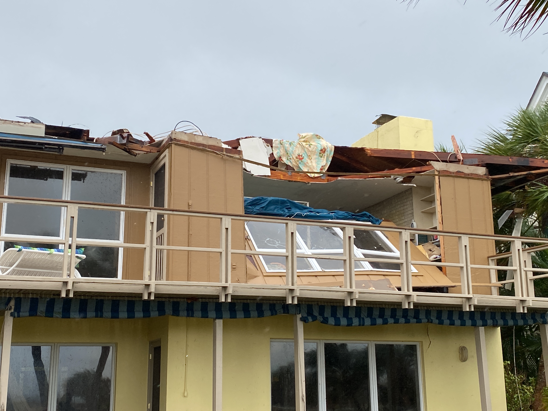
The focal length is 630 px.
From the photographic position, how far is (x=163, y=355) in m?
9.66

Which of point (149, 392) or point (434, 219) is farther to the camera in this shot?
point (434, 219)

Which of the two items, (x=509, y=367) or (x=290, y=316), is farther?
(x=509, y=367)

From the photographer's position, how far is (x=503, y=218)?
47.7 ft

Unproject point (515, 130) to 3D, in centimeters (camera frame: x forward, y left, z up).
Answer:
(1561, -603, 187)

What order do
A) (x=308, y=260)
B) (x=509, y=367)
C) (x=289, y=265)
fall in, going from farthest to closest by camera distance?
(x=509, y=367), (x=308, y=260), (x=289, y=265)

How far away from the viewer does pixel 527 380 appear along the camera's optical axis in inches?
655

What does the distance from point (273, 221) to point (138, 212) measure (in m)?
2.26

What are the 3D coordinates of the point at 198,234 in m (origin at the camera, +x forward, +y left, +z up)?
(10.35, 1.25, -0.48)

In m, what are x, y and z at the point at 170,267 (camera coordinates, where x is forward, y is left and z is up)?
(10.05, 1.66, -0.99)

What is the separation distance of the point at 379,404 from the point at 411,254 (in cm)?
297

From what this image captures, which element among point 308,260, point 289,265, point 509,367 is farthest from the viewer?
point 509,367

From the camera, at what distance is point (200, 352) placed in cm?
977

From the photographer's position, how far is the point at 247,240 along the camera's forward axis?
1132cm

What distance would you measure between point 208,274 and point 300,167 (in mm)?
3122

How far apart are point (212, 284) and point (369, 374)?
13.2 ft

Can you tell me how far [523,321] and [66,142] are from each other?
881 cm

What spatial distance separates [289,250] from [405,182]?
4.55 meters

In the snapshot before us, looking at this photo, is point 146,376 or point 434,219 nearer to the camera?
point 146,376

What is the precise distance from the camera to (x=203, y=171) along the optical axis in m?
10.7

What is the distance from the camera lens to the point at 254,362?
10.2 metres

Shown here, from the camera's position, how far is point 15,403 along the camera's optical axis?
9461 mm

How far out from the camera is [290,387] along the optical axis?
1048cm
